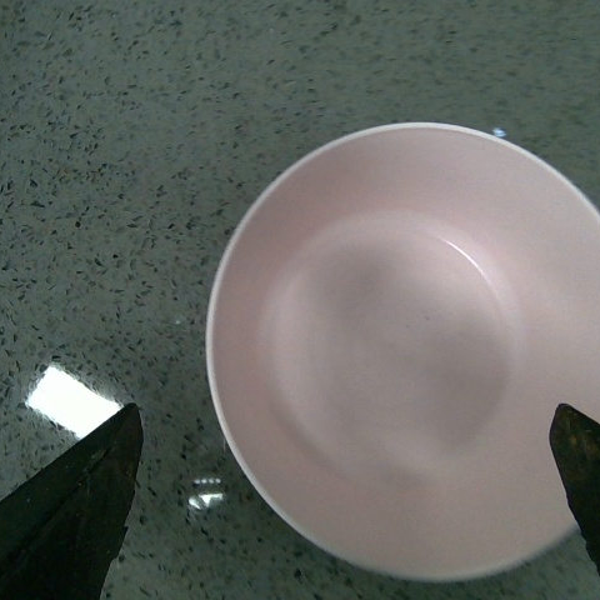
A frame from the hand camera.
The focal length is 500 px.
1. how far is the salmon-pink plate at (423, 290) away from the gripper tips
8.6 centimeters.
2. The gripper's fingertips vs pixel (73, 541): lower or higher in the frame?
Higher.
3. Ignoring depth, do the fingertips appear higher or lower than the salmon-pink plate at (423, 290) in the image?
Lower.
